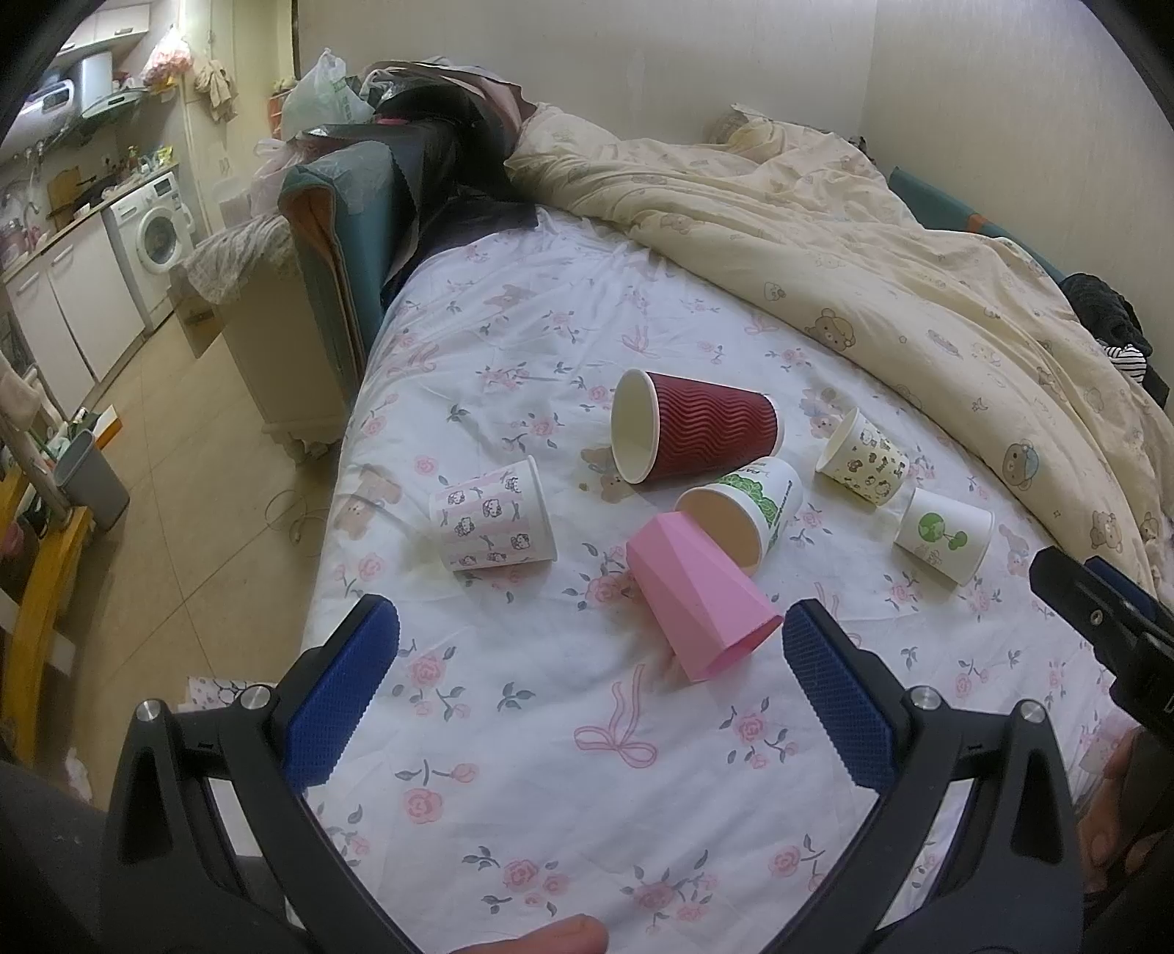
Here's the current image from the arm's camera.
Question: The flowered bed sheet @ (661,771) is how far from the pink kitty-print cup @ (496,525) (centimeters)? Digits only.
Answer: 17.5

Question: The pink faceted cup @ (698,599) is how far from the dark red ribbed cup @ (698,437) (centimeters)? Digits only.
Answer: 12.8

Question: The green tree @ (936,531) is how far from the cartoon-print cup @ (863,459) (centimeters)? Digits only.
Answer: 9.2

